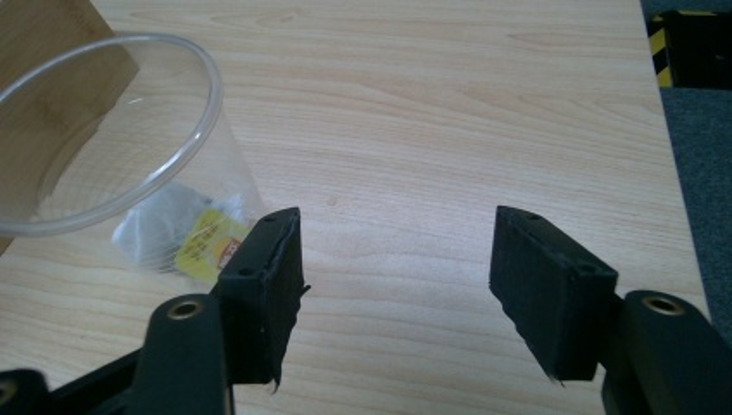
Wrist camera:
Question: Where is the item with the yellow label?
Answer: The item with the yellow label is in the clear plastic container.

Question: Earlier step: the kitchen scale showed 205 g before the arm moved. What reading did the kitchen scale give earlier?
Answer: 205 g

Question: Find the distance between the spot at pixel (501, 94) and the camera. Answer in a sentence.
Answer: It's roughly 8.5 inches from the lens.

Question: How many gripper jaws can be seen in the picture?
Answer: Two gripper jaws can be seen.

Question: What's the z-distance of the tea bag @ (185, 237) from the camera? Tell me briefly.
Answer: 5.9 inches, roughly.

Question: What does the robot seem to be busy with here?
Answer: Handling items around a table

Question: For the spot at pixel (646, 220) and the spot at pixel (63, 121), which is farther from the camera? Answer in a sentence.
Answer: The spot at pixel (63, 121), it's more distant.

